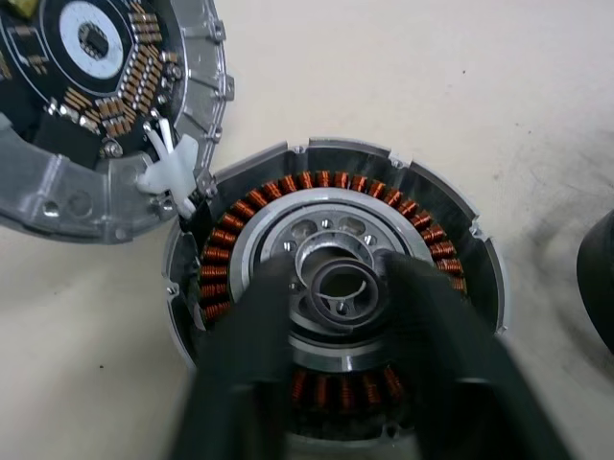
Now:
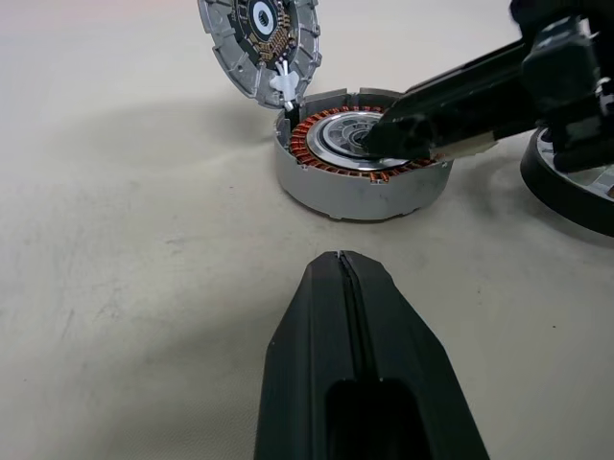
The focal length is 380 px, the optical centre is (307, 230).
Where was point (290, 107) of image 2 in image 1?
[189, 210]
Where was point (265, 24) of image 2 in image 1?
[100, 54]
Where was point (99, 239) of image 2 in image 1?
out of view
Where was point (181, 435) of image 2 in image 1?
out of view
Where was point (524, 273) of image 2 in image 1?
out of view
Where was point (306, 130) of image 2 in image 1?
[228, 253]
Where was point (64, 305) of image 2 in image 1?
out of view
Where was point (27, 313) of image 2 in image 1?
out of view
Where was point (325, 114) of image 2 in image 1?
[257, 202]
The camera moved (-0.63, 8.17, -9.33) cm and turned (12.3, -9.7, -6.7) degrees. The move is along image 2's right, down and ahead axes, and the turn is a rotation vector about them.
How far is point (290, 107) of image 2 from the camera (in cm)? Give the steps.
In image 1: (189, 210)
Lens distortion: small
Without the rotation = (189, 210) rotated by (-12.3, 9.7, 6.7) degrees = (254, 282)
Disparity in y = 282 − 107 = 175 px
Pixels from centre = 282 − 230 = 52 px
Depth = (focal length × move down − pixels from centre × move ahead) ÷ disparity = (380 × 8.17 − 52 × (-9.33)) ÷ 175 = (3104.6 − (-485.16)) ÷ 175 = 3589.76 ÷ 175 = 20.5 cm
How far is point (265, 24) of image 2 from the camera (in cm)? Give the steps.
In image 1: (100, 54)
Lens distortion: small
Without the rotation = (100, 54) rotated by (-12.3, 9.7, 6.7) degrees = (203, 137)
Disparity in y = 137 − 24 = 113 px
Pixels from centre = 137 − 230 = -93 px
Depth = (focal length × move down − pixels from centre × move ahead) ÷ disparity = (380 × 8.17 − (-93) × (-9.33)) ÷ 113 = (3104.6 − 867.69) ÷ 113 = 2236.91 ÷ 113 = 19.8 cm
